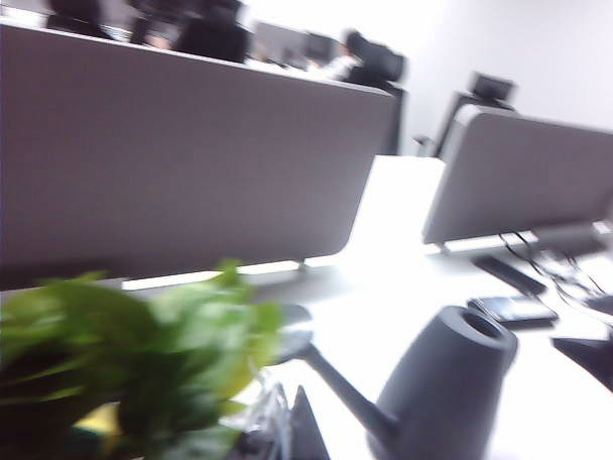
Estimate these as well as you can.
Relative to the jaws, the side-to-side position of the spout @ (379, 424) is 5.3 cm to the right.
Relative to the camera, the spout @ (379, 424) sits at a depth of 43.9 cm.
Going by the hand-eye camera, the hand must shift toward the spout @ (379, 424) down.
